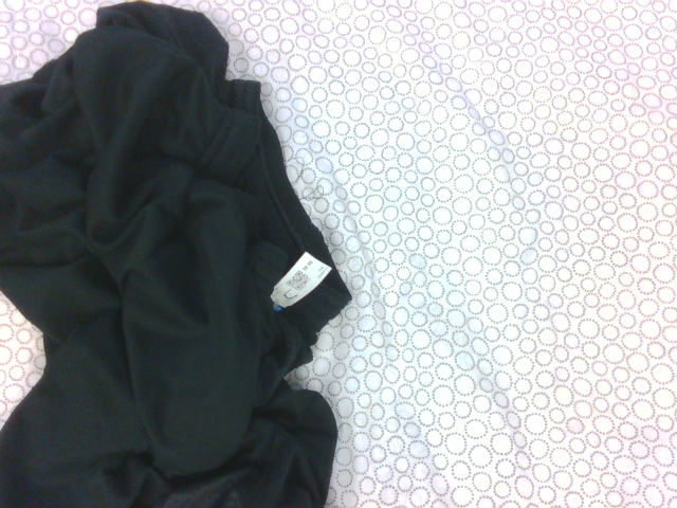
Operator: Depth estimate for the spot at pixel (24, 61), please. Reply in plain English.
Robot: Judging by eye, the spot at pixel (24, 61) is 48.3 cm from the camera.
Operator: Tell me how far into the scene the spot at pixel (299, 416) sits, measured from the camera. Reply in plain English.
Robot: The z-distance from the camera to the spot at pixel (299, 416) is 40.8 cm.
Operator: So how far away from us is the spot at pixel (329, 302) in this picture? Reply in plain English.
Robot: Looking through the camera, the spot at pixel (329, 302) is about 43.0 cm away.
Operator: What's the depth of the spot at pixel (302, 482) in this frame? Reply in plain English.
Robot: From the lens, the spot at pixel (302, 482) is about 40.0 cm away.
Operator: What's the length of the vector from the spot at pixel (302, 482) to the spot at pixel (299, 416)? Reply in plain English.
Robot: The straight-line distance between the spot at pixel (302, 482) and the spot at pixel (299, 416) is 3.9 cm.
